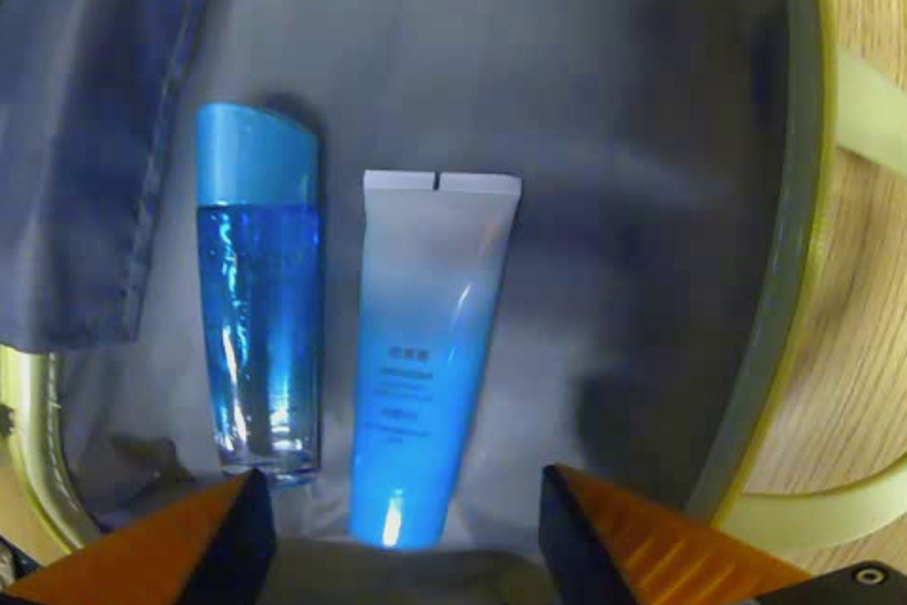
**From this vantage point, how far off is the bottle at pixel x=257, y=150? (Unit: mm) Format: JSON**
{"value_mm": 187}

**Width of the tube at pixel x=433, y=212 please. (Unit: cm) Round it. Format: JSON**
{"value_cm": 4}

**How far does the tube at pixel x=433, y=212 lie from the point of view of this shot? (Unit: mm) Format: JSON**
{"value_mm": 186}

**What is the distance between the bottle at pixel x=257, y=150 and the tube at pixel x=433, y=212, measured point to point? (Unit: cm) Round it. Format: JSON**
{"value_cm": 6}

